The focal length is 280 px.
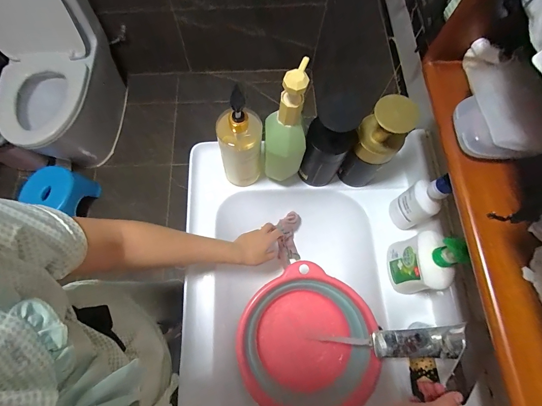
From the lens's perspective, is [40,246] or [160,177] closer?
[40,246]

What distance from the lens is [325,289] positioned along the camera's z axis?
0.597 metres

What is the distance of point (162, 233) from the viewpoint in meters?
0.406

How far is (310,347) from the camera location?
0.613 metres

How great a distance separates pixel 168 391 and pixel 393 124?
54.8cm

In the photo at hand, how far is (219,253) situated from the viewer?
1.550 feet

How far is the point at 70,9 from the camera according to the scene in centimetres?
124.5

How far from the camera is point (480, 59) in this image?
13.94 inches

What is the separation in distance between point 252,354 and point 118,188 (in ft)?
4.398

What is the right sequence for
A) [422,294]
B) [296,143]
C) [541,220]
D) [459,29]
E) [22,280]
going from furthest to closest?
[422,294]
[296,143]
[459,29]
[541,220]
[22,280]

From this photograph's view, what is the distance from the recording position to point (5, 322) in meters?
0.198

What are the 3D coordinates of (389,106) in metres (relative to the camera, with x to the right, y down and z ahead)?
(0.180, -0.147, 0.451)

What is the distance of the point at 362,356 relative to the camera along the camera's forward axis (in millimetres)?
554

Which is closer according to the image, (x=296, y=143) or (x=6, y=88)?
(x=296, y=143)

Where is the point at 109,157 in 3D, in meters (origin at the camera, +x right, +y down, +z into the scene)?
(-0.872, -0.245, 1.500)

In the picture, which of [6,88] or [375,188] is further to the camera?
[6,88]

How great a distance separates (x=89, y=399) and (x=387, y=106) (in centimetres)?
50.6

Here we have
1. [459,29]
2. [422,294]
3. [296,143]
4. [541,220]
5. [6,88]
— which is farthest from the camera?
[6,88]

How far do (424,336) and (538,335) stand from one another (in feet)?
0.543

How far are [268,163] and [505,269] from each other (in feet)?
1.140

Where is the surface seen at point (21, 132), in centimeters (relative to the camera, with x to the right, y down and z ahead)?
(-110.9, -31.0, 121.6)

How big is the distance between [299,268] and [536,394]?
0.365 m

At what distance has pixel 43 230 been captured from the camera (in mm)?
257
